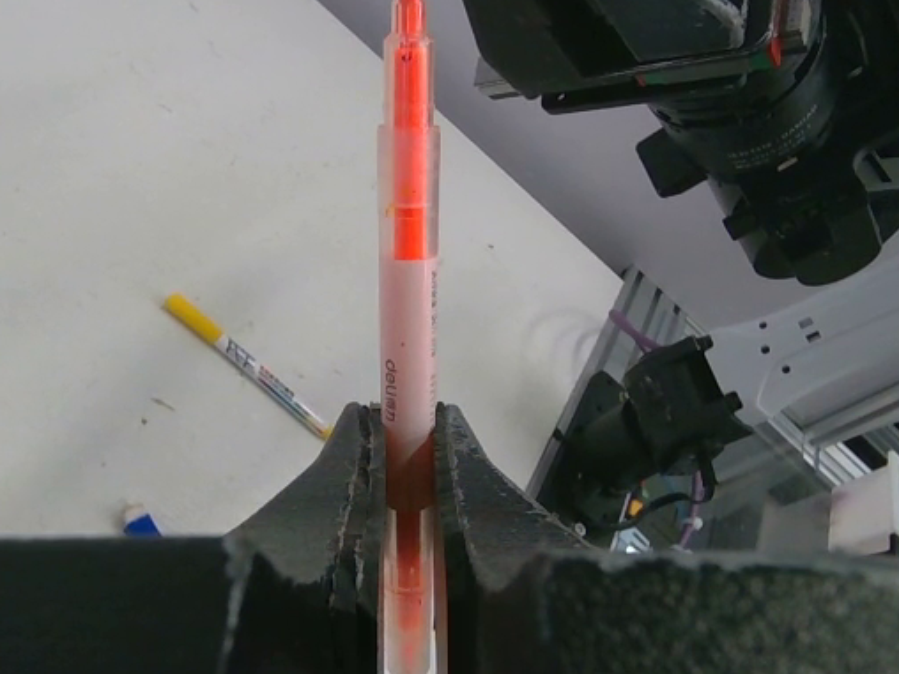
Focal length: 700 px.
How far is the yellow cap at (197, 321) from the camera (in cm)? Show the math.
True span ~ 4.3 cm
Edge pixels: (168, 297), (219, 339)
Apparent span = sqrt((219 - 168)**2 + (339 - 297)**2) = 66 px
Distance from the camera = focal length * true span / apparent span = 700 * 4.3 / 66 = 45.6 cm
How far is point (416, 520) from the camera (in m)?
0.127
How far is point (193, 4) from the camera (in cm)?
64.2
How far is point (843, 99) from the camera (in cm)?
23.8
